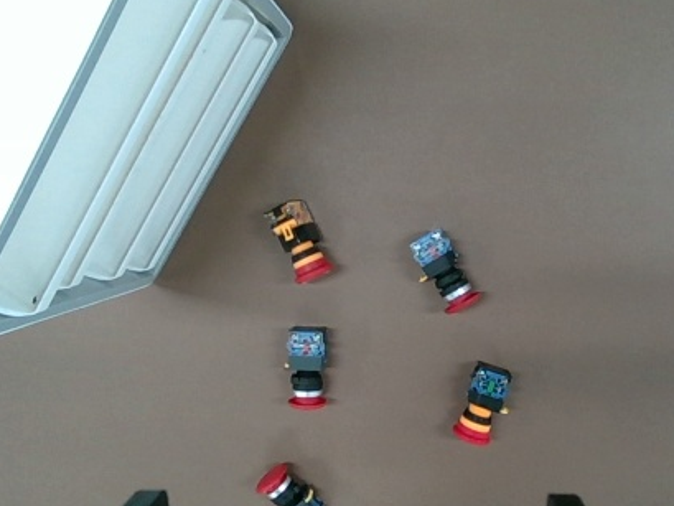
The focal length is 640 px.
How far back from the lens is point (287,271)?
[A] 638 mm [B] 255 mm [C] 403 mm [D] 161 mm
A
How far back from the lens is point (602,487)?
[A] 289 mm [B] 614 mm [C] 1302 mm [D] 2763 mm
B
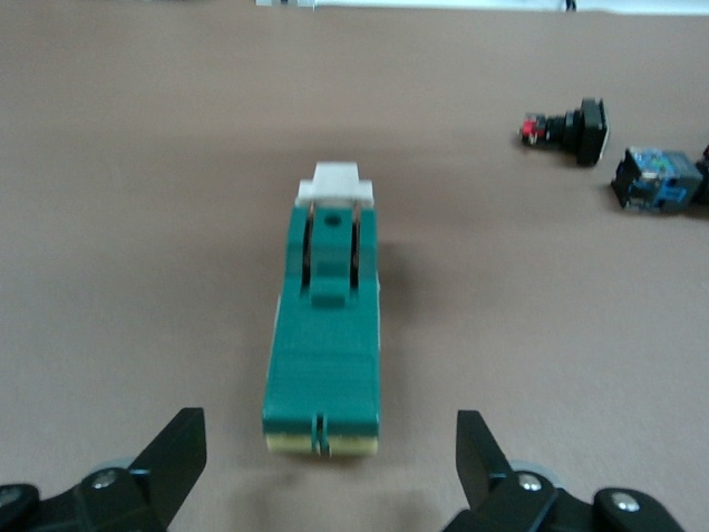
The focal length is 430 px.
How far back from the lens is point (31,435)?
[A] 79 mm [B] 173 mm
B
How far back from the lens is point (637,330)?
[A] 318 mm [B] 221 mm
B
